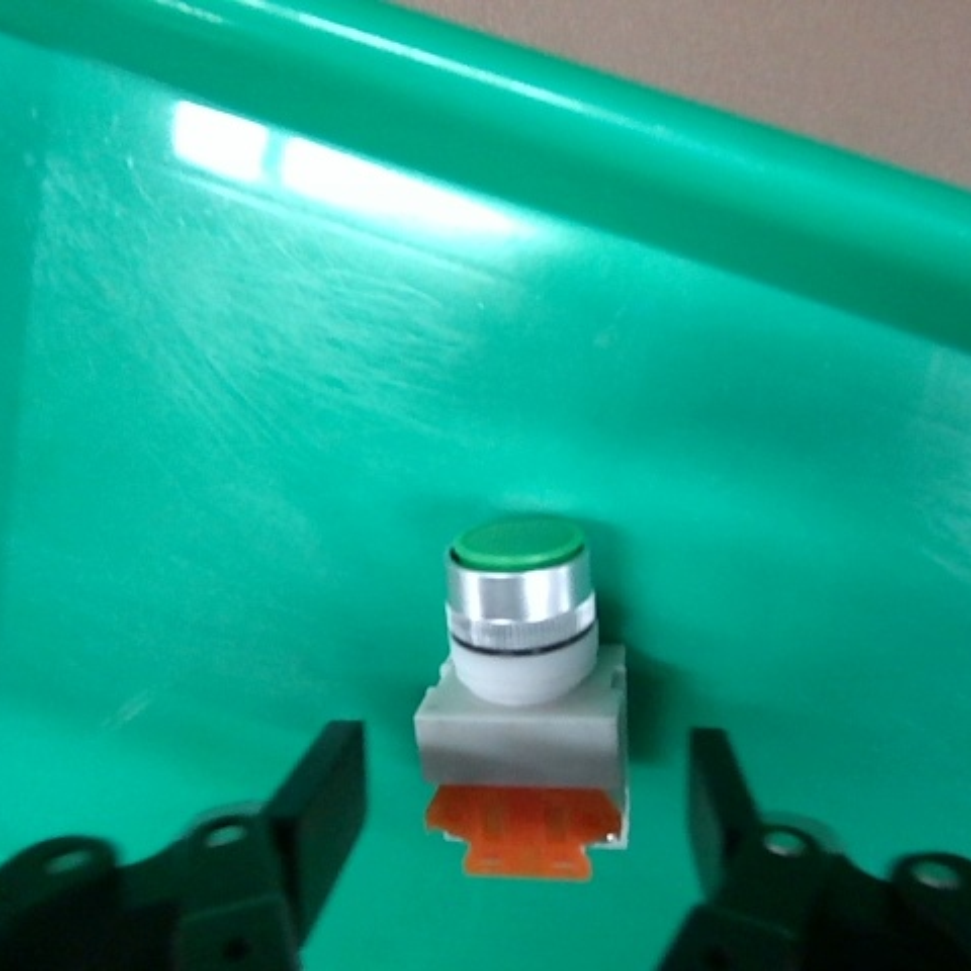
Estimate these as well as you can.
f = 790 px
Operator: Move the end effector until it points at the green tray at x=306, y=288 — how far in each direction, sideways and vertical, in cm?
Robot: Left 4.2 centimeters; up 10.3 centimeters
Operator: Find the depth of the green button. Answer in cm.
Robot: 14.6 centimeters
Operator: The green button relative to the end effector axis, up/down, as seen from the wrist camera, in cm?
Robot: Up 5.4 centimeters
